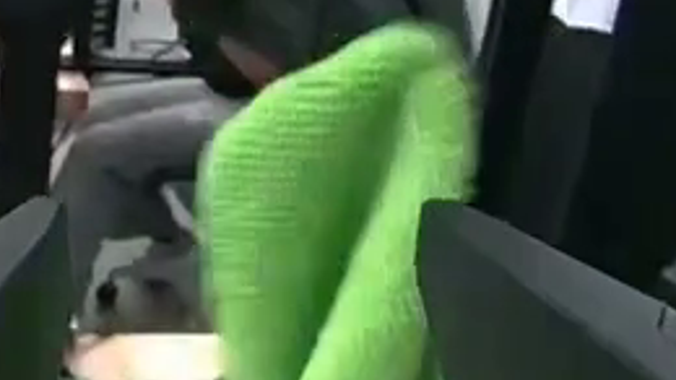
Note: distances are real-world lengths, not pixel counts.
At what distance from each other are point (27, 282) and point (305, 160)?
0.080m

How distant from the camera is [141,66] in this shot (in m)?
1.747

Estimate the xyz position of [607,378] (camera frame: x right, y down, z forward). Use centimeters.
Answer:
(2.1, 1.5, 7.6)

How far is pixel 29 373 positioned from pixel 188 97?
200.0cm

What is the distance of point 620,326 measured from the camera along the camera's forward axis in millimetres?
79

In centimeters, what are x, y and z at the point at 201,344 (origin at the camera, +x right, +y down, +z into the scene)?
(-13.7, 15.1, 83.9)

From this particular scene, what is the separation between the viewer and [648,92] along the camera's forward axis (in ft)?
7.406

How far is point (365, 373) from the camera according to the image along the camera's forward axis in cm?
14.6

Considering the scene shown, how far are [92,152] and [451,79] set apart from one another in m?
1.927

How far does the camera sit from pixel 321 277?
0.160m

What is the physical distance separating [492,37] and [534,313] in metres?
0.588

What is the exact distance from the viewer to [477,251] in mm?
95

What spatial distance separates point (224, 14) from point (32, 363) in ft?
0.423

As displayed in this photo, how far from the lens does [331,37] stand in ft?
0.565

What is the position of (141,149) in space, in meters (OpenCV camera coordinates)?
(-0.478, -0.096, 2.003)

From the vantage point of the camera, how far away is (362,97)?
15.5 centimetres

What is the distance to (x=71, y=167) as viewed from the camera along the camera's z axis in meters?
1.990
